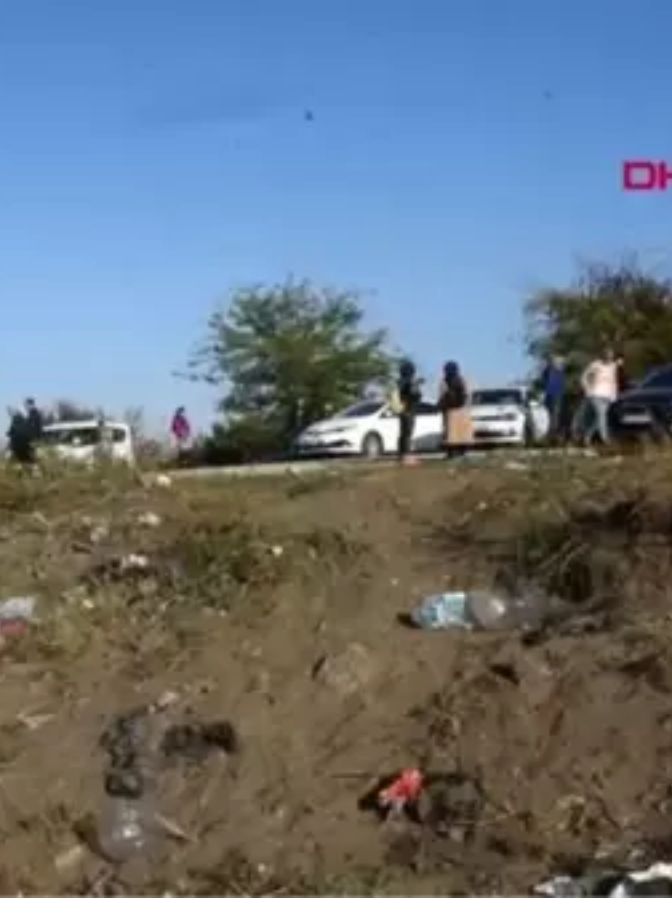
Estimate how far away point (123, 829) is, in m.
7.535
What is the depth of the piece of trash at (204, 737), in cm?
796.1
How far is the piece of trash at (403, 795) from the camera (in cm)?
712.5
